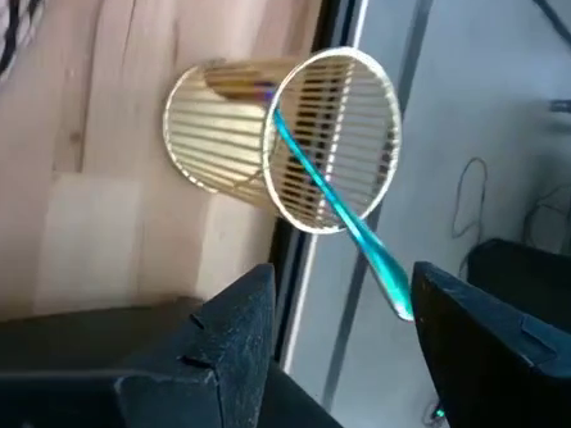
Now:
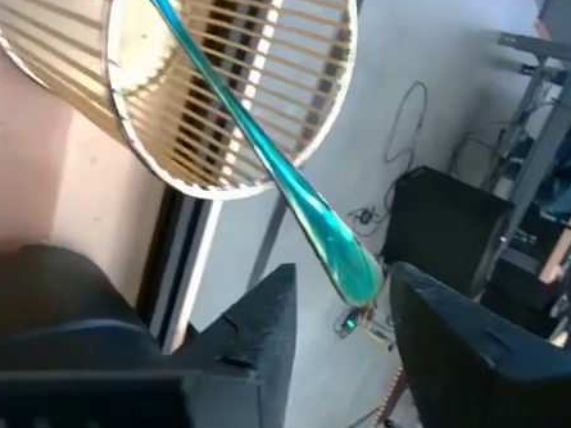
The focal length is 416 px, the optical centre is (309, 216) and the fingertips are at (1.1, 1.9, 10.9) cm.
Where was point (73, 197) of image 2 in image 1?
[209, 263]
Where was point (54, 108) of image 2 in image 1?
[201, 200]
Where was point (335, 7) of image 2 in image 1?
[382, 107]
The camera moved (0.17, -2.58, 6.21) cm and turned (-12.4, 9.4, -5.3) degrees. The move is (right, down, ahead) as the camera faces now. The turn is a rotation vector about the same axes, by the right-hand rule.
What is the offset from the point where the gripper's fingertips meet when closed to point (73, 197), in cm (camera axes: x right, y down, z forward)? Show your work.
Match in image 1: (209, 263)
Lens distortion: small
Corrected for the turn = (209, 263) rotated by (12.4, -9.4, 5.3) degrees = (133, 159)
Disparity in x = 133 - 73 = 60 px
Pixels from centre = 133 - 309 = -176 px
Depth = (focal length * move right - pixels from centre * move ahead) / disparity = (416 * 0.17 - (-176) * 6.21) / 60 = (70.72 - (-1092.96)) / 60 = 1163.68 / 60 = 19.4 cm
Right of the camera ≈ -11.2 cm
Down from the camera ≈ -0.9 cm
Offset = (right, down, depth) - fingertips = (-11.2, -0.9, 19.4) - (1.1, 1.9, 10.9) = (-12.3, -2.8, 8.5) cm
Would the fingertips close on that exact spot? no
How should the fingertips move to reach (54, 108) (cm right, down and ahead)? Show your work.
Match in image 1: (201, 200)
Lens distortion: small
Corrected for the turn = (201, 200) rotated by (12.4, -9.4, 5.3) degrees = (125, 89)
Disparity in x = 125 - 54 = 71 px
Pixels from centre = 125 - 309 = -184 px
Depth = (focal length * move right - pixels from centre * move ahead) / disparity = (416 * 0.17 - (-184) * 6.21) / 71 = (70.72 - (-1142.64)) / 71 = 1213.36 / 71 = 17.1 cm
Right of the camera ≈ -10.7 cm
Down from the camera ≈ -4.5 cm
Offset = (right, down, depth) - fingertips = (-10.7, -4.5, 17.1) - (1.1, 1.9, 10.9) = (-11.8, -6.4, 6.2) cm
Would the fingertips close on that exact spot? no
